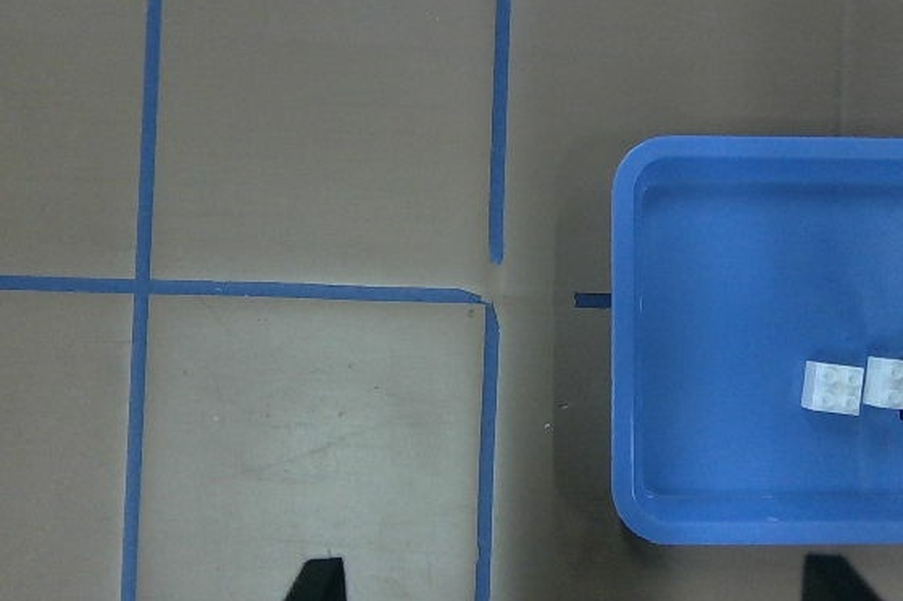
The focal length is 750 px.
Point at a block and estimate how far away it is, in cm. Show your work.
Location: (832, 385)
Edges: (803, 385), (859, 391)
Apparent size = √((859 − 803)² + (391 − 385)²) = 56 px
True size ≈ 3.6 cm
Distance = focal length × true size / apparent size = 750 × 3.6 / 56 = 48.2 cm
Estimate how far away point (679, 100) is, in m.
0.53
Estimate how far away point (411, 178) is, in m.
0.53
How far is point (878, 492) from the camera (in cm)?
51.6
